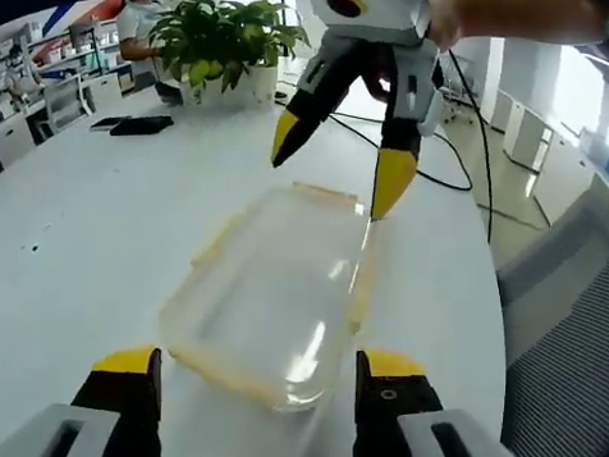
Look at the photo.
Check whether the distance from the camera to the spot at pixel (x=361, y=240) is below 20 cm. (yes/no)
Answer:
No
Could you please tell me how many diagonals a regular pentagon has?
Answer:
A regular pentagon has five diagonals.
How far from the camera would you say the container seen at (x=271, y=295) is?
Answer:
24.1 cm
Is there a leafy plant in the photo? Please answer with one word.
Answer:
Yes
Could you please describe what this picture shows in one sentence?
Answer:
A clear plastic container with yellowish edges sits on a white table between the jaws of a gripper, while another gripper with yellow tips reaches in from above and a leafy plant stands in the background.
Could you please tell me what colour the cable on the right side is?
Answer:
The cable is black.
